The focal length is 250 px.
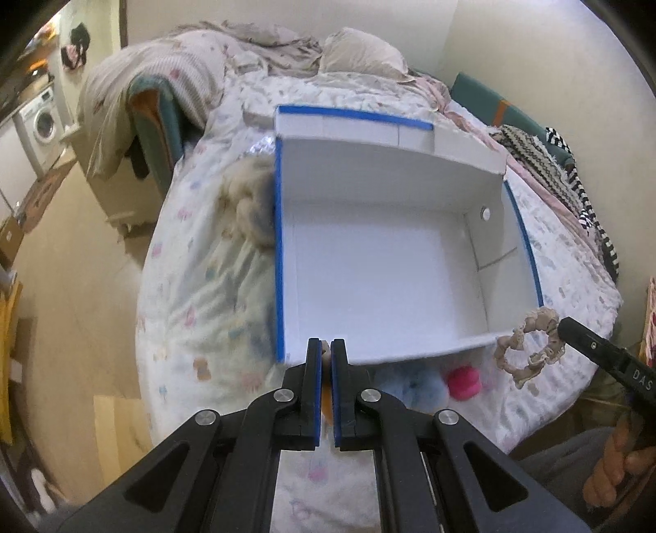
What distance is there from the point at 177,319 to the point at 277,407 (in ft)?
0.888

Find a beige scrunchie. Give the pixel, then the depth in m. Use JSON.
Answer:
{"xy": [529, 348], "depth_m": 0.330}

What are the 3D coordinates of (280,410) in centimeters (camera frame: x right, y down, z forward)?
(-1.5, 4.3, 7.3)

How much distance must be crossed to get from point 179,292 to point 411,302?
317 mm

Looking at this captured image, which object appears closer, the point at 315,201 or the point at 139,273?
the point at 315,201

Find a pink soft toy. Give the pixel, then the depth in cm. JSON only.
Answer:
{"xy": [463, 378], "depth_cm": 27.3}

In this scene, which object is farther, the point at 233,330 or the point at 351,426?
the point at 233,330

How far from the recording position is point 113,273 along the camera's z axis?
2.560 ft

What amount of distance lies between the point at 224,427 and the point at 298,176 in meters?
0.293

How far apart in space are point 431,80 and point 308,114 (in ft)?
3.134

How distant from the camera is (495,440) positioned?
0.248 metres

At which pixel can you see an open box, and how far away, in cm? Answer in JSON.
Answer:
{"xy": [281, 246], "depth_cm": 20.8}

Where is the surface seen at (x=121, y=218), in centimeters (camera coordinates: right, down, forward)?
(-83.4, -24.9, 76.5)

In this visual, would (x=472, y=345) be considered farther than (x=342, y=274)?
No

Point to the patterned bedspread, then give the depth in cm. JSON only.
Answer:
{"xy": [196, 287], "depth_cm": 30.7}

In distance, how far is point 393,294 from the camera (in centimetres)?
33.7

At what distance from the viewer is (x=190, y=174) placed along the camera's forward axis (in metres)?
0.379

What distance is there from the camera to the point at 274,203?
0.325m

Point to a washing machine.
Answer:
[41,119]

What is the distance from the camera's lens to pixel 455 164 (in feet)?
0.923

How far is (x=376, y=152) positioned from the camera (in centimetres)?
26.8

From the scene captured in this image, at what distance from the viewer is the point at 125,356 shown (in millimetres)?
651
